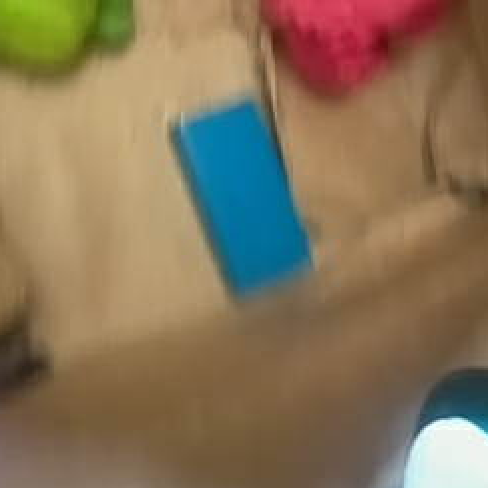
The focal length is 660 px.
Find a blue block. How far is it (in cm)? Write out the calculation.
Location: (232, 166)
Opposite edges: (211, 110), (276, 283)
Span in pixels = √((276 - 211)² + (283 - 110)²) = 185 px
Actual span ≈ 6.6 cm
Depth = focal length × actual span / span in pixels = 660 × 6.6 / 185 = 23.5 cm
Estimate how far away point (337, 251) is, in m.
0.24
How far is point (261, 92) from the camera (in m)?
0.24
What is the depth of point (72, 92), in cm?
23.8
